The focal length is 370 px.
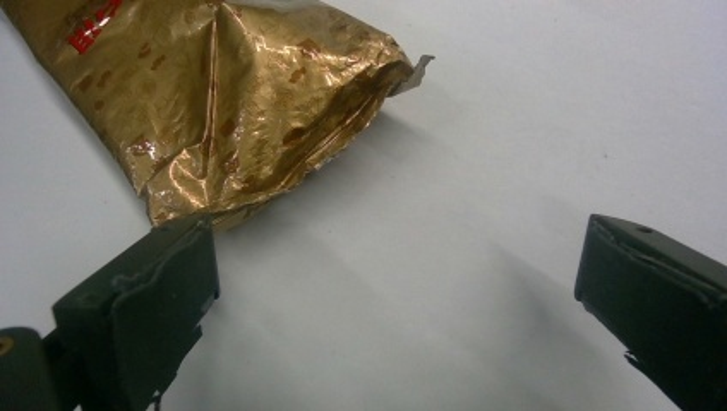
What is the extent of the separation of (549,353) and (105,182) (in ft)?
0.499

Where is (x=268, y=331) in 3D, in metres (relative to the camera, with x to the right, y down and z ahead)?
(-0.027, 0.037, 0.108)

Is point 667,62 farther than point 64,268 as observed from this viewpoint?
Yes

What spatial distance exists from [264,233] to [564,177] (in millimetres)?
101

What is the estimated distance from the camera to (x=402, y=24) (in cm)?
15.4

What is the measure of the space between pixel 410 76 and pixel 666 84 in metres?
0.109

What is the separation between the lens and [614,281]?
74 mm

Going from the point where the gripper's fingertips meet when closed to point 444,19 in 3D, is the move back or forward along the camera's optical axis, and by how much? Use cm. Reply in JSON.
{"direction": "forward", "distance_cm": 4.2}

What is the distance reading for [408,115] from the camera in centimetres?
13.5

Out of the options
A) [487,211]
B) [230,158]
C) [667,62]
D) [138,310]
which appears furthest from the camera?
[667,62]

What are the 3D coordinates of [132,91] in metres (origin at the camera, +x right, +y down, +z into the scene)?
(-0.069, -0.034, 0.111)

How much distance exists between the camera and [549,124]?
0.132 metres

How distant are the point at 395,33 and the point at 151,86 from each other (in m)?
0.093

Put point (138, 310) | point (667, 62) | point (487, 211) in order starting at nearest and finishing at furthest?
point (138, 310), point (487, 211), point (667, 62)

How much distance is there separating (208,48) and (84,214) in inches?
2.81

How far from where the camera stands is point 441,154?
0.421ft

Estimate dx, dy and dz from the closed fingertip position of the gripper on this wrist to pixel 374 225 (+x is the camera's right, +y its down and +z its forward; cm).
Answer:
(-0.5, 0.0, 0.7)

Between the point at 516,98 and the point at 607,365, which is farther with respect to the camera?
the point at 516,98

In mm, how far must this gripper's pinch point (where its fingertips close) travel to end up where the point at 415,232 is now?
10

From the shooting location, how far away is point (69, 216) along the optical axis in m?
0.124

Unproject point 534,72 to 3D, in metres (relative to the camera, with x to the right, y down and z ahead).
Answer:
(0.065, -0.051, 0.142)

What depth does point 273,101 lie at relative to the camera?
10.1 cm

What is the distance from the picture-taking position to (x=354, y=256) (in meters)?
0.116

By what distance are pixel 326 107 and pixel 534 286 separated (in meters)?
0.080

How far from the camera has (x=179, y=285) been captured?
69mm

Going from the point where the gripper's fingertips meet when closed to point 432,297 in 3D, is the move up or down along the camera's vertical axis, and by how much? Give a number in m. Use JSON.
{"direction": "down", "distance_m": 0.021}
